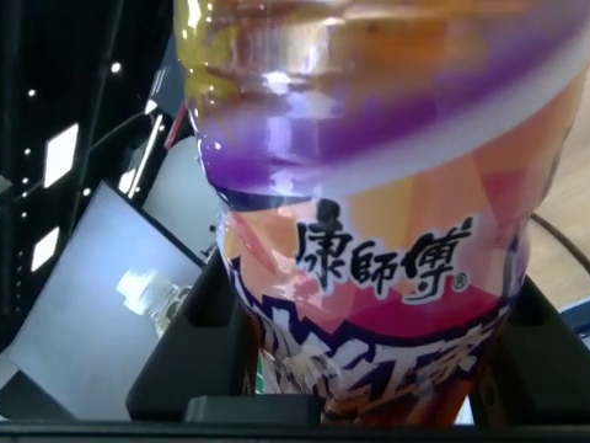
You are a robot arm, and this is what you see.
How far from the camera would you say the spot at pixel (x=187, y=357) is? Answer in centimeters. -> 7.5 cm
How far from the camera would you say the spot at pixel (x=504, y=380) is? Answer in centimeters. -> 7.2 cm
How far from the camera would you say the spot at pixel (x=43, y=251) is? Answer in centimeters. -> 405.1 cm
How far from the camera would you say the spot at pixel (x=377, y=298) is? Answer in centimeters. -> 6.4 cm
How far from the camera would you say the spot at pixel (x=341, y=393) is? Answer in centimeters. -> 7.6 cm
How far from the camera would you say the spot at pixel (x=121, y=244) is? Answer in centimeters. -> 66.0 cm
